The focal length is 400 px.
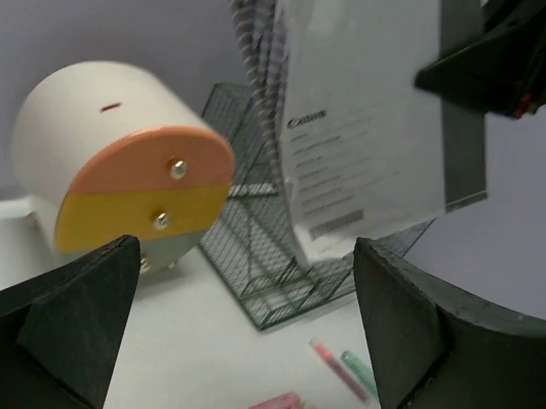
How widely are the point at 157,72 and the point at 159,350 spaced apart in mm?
413

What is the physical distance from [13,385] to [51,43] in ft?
1.789

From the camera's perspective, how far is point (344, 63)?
27.5 cm

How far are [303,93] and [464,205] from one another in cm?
18.5

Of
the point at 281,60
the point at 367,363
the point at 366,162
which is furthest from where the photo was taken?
the point at 367,363

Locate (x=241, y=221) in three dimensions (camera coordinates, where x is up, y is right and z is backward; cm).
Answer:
(-3.5, -6.3, -80.7)

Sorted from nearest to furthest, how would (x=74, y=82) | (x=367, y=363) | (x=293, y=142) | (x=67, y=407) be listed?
(x=67, y=407), (x=293, y=142), (x=74, y=82), (x=367, y=363)

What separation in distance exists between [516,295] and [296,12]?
78.8 centimetres

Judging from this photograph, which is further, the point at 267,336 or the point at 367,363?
the point at 367,363

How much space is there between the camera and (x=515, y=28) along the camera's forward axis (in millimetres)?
292

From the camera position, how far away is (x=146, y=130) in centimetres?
40.8

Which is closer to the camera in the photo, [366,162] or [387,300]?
[387,300]

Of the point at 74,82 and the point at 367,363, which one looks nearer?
the point at 74,82

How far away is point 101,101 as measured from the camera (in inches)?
17.11

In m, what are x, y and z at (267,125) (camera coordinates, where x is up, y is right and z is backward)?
(0.057, -0.004, -0.290)

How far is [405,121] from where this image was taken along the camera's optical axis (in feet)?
1.014

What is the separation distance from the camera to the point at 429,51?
293 mm

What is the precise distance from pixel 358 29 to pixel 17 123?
0.422 metres

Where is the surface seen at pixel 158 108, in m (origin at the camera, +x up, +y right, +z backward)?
(0.110, -0.131, -0.454)

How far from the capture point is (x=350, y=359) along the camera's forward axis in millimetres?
630

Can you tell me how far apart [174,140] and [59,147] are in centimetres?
12.2

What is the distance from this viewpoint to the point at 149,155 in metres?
0.424

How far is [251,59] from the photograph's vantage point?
27.9 cm
